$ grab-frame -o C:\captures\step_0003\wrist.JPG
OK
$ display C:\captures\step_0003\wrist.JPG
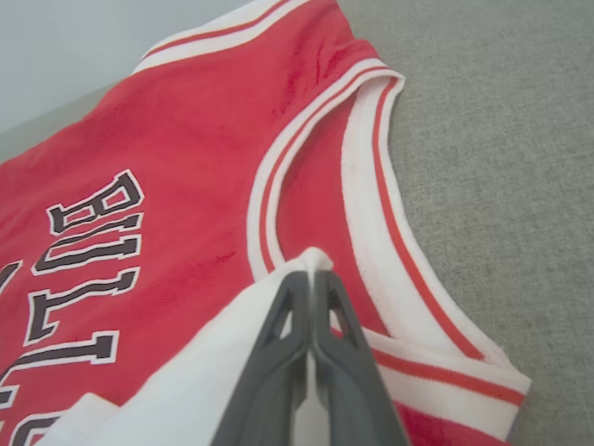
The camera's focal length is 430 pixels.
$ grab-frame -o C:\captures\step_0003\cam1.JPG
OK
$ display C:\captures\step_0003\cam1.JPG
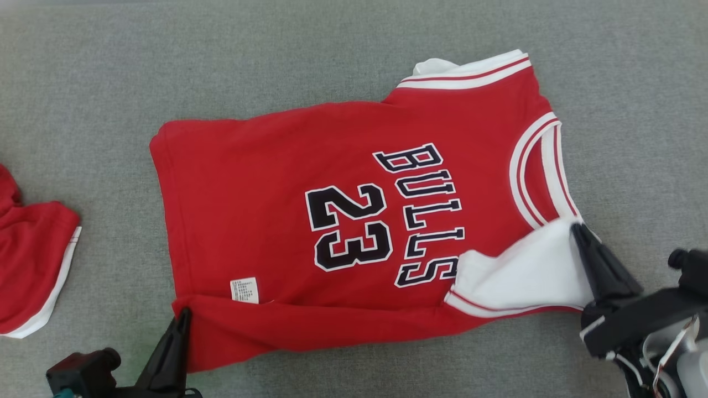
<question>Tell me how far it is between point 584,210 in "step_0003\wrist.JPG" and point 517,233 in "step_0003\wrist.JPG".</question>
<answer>2.1cm.</answer>
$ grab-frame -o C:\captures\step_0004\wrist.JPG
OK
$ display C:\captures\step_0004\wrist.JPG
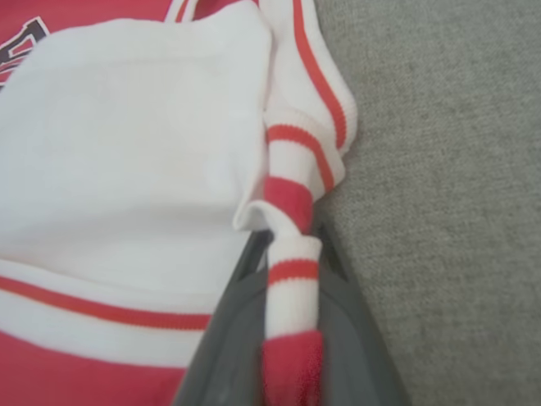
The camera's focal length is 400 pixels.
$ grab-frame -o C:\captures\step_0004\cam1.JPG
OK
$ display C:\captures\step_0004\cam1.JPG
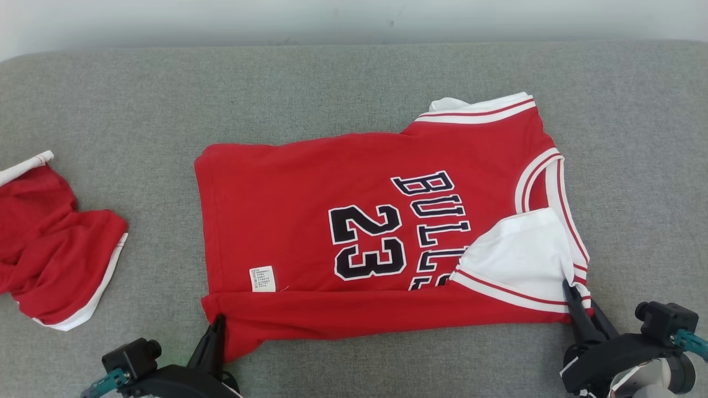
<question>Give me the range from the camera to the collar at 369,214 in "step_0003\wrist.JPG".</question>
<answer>14.9cm.</answer>
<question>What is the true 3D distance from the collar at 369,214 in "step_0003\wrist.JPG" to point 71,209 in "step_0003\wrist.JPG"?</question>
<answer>17.1cm.</answer>
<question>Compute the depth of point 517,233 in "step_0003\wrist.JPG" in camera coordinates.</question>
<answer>12.7cm.</answer>
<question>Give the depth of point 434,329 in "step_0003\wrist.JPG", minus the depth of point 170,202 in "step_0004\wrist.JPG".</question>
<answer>2.1cm.</answer>
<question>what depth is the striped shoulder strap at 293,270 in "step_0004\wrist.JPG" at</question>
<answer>7.3cm.</answer>
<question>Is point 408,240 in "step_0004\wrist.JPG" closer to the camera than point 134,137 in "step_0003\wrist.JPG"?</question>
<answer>Yes.</answer>
